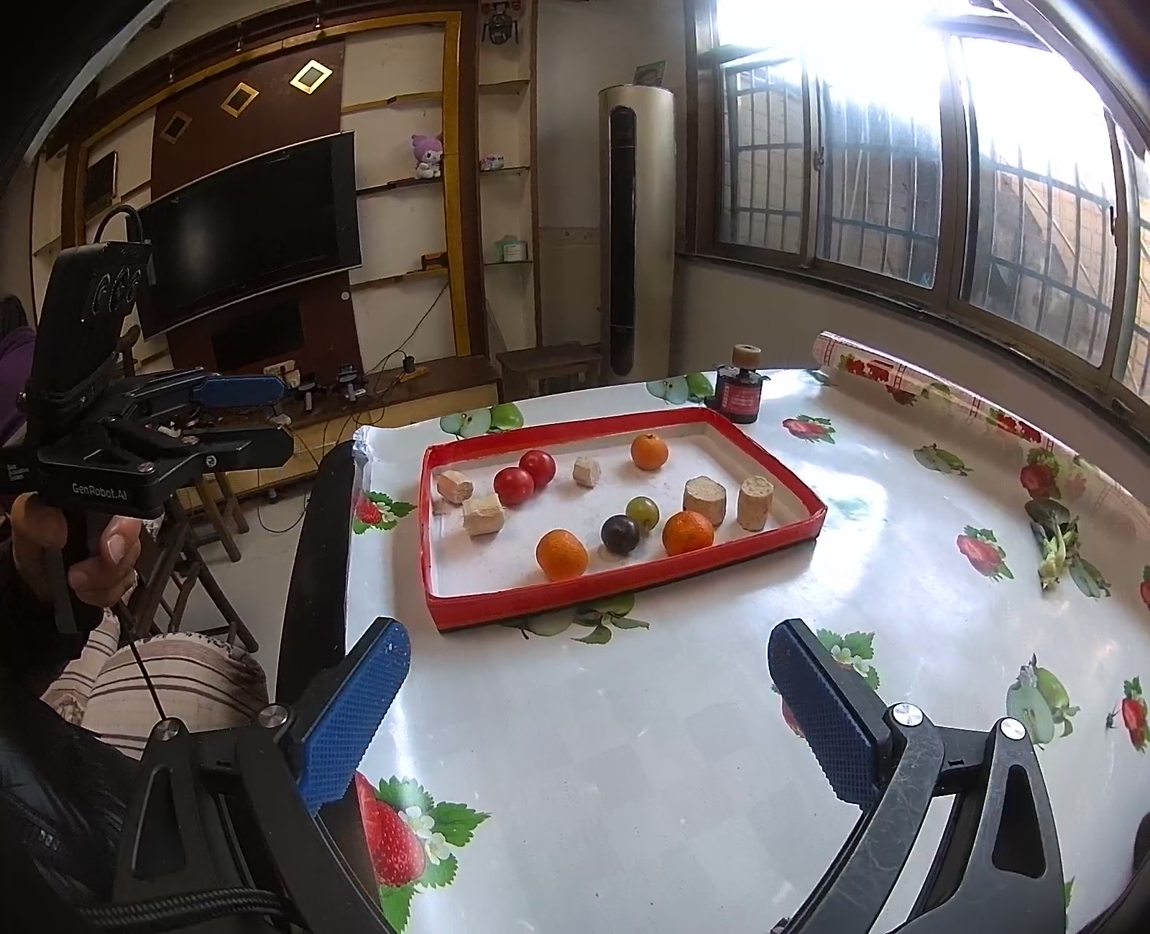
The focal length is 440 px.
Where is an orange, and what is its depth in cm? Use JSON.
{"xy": [560, 552], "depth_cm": 27.6}
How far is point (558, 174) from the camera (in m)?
1.747
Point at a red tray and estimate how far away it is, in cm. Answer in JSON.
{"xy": [537, 598], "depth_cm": 25.3}
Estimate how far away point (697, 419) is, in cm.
46.5
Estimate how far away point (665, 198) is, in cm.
167.8
